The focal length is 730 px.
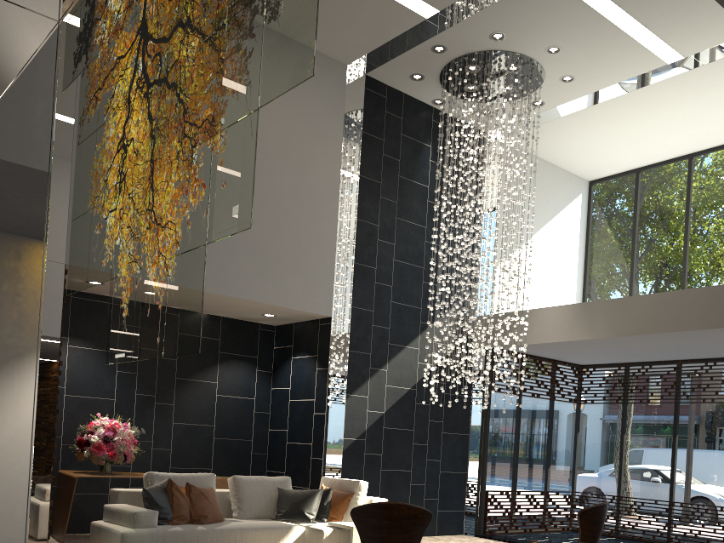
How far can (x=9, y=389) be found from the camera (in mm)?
2755

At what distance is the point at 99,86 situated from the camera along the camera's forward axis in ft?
18.6

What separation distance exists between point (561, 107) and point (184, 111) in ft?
24.1

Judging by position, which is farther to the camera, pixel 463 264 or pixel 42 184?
pixel 463 264

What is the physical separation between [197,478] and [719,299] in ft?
20.0

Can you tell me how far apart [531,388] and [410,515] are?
785cm

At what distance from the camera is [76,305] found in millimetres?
8543

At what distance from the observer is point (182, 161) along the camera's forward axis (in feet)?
14.2

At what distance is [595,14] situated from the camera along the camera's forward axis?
28.2 feet

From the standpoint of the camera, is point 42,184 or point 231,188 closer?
point 42,184

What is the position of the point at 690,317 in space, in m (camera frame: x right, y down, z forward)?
(3.85, 0.54, 8.67)

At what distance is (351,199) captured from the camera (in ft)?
31.8

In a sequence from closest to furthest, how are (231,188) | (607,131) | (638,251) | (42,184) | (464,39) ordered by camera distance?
1. (42,184)
2. (231,188)
3. (464,39)
4. (607,131)
5. (638,251)

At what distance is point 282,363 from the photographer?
9.90m

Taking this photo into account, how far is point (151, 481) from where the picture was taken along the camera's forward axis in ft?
21.3

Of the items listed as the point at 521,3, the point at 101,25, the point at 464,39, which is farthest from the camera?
the point at 464,39

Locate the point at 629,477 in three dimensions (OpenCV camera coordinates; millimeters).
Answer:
(4245, 3191, 11169)

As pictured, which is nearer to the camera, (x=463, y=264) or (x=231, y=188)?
(x=231, y=188)

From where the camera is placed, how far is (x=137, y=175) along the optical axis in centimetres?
485

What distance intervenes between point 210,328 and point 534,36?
5.13 m

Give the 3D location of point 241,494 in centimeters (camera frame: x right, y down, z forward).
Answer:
(-121, 217, 701)

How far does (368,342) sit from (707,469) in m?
5.35

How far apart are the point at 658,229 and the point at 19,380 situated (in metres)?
10.9
